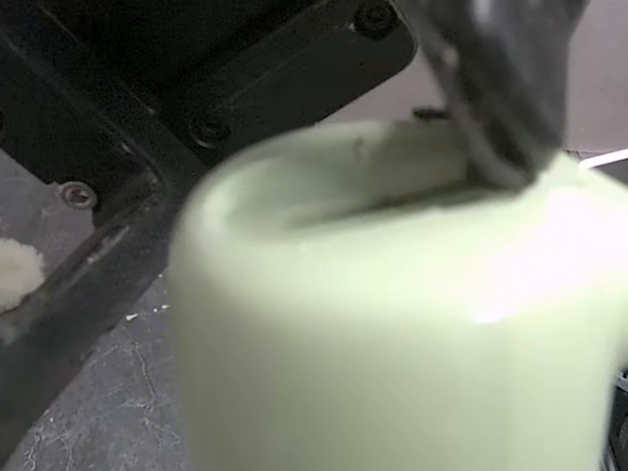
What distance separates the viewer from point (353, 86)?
0.407 feet

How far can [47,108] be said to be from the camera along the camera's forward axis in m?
0.118

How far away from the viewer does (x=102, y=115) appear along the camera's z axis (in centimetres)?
12.2

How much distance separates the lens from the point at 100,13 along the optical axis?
119 mm

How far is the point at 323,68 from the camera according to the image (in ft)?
0.394

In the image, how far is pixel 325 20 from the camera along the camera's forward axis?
11.3 centimetres
